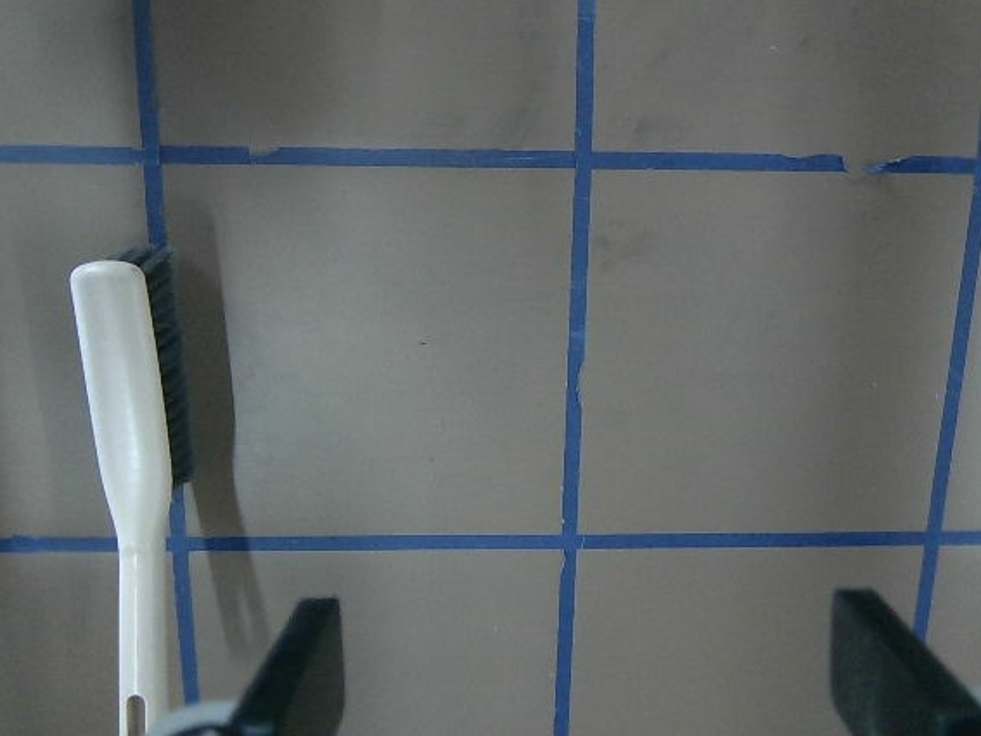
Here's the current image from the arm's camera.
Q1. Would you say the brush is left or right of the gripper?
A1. left

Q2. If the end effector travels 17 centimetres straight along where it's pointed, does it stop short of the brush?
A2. Yes

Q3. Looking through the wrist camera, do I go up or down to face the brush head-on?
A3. up

